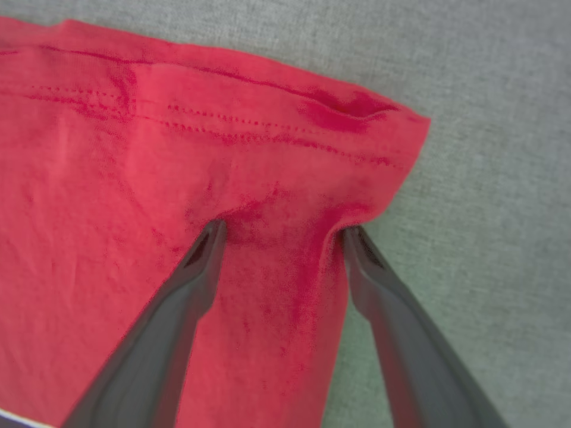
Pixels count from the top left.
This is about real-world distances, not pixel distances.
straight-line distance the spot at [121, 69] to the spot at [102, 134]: 1 in
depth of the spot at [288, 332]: 5 in
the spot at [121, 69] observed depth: 4 in
